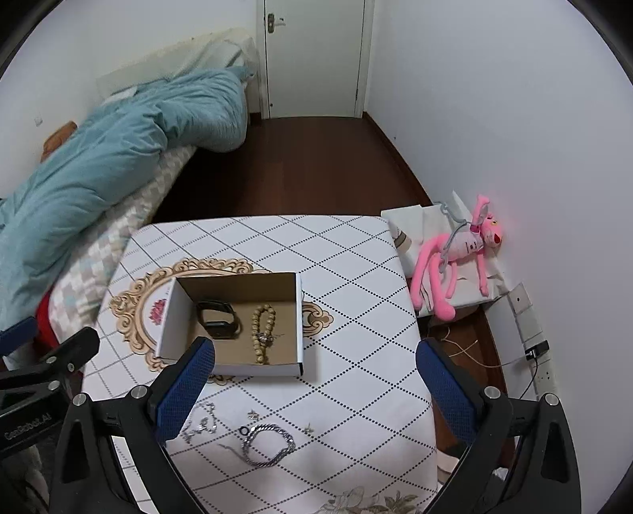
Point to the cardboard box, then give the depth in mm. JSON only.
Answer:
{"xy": [298, 317], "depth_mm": 272}

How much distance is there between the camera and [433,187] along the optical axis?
3.524 feet

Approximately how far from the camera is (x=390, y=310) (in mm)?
359

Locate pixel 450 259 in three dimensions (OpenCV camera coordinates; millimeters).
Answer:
(436, 3, 722)

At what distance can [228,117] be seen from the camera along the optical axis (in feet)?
3.23

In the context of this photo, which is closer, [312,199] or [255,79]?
[312,199]

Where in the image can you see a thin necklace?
(200, 423)

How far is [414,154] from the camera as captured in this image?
1221mm

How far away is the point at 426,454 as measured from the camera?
0.720ft

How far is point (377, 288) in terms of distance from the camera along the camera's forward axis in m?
0.38

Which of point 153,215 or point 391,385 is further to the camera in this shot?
point 153,215

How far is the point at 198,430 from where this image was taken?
0.771 ft

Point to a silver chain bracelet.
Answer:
(268, 445)

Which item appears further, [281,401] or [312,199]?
[312,199]

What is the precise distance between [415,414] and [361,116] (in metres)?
2.34

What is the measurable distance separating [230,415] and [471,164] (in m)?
1.02

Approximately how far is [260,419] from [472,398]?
0.918 feet

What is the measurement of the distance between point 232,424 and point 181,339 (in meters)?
0.14

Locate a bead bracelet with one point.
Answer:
[262, 331]

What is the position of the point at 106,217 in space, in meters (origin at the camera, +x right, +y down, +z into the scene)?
(-0.528, -0.110, 0.447)

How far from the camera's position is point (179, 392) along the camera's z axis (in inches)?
2.72

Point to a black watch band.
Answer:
[218, 319]
